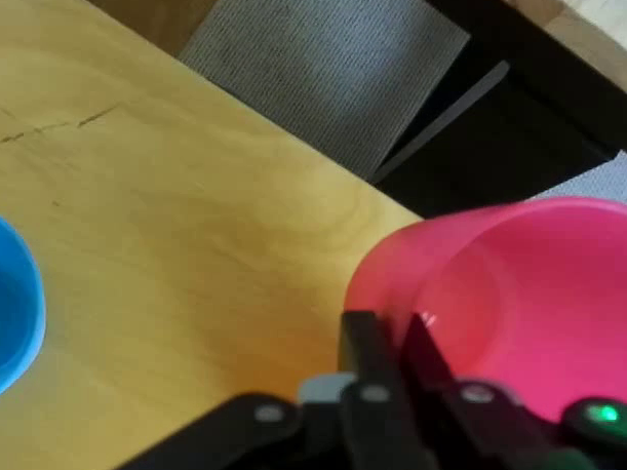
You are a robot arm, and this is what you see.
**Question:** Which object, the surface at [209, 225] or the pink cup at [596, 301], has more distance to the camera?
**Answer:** surface at [209, 225]

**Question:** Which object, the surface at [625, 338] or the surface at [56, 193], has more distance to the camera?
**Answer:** surface at [56, 193]

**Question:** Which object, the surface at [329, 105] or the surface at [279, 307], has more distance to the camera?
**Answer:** surface at [329, 105]

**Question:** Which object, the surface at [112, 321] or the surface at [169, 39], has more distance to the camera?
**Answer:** surface at [169, 39]

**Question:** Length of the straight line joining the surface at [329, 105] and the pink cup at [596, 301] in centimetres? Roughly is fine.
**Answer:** 100

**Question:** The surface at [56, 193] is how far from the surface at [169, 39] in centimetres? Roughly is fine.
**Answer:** 86

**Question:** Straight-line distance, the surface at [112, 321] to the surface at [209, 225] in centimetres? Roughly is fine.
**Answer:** 6

